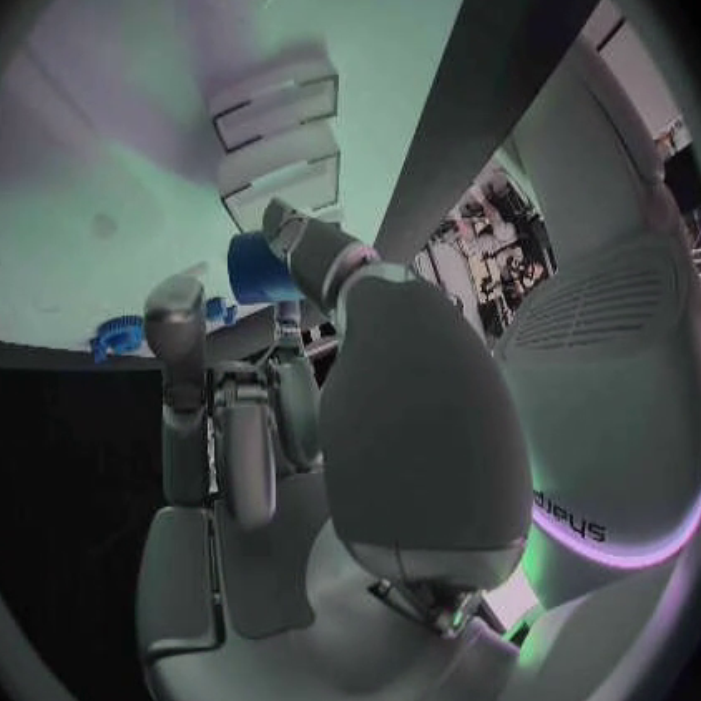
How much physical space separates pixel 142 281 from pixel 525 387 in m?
0.348

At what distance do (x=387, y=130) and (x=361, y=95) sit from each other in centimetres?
3.5

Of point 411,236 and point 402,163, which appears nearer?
point 402,163

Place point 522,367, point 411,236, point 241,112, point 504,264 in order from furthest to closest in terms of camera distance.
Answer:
1. point 504,264
2. point 411,236
3. point 522,367
4. point 241,112

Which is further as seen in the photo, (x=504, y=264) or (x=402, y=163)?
(x=504, y=264)

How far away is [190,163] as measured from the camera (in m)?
0.080

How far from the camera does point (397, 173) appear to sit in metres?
0.166

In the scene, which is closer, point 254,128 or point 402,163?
point 254,128

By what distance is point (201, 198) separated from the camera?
0.340 feet

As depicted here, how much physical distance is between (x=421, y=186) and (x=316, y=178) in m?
0.136

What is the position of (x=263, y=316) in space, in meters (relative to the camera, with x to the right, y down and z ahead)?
(-0.161, -0.050, 0.391)

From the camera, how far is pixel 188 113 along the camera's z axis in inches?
2.32

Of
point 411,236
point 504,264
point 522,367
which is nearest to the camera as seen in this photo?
point 522,367

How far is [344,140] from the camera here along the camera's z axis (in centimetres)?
11.6

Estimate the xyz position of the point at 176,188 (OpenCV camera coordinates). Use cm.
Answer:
(-9.6, -7.3, 8.7)

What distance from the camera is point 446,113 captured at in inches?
4.62

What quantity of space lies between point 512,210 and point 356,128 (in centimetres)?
221.4

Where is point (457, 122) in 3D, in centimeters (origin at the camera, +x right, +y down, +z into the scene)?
(8.7, -13.9, 12.7)

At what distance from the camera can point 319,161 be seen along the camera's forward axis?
0.340 feet

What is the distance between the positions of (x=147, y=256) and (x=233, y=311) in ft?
0.459

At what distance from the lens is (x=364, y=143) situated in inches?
4.87

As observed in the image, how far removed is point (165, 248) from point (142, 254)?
19 millimetres

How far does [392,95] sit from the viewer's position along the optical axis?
0.313 ft
